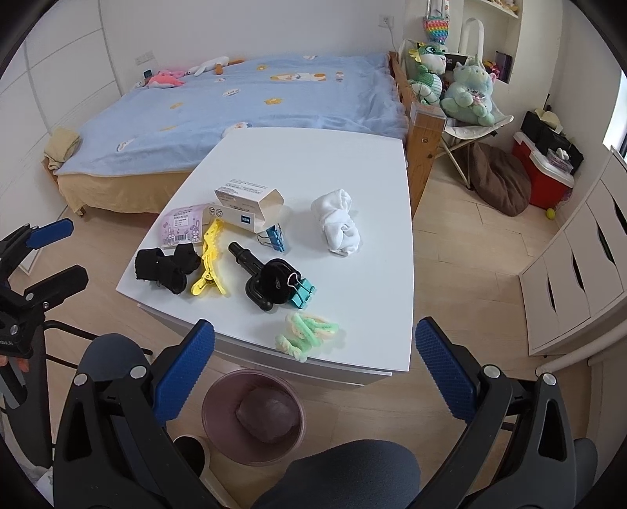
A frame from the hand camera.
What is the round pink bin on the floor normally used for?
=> It is normally used for holding trash.
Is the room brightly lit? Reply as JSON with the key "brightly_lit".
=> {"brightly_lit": true}
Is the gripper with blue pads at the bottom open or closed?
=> The gripper is open, with its two blue pads well apart.
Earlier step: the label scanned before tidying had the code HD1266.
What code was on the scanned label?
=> The scanned label had the code HD1266.
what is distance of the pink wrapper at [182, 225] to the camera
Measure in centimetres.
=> 26.3
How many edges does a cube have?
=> A cube has 12 edges.
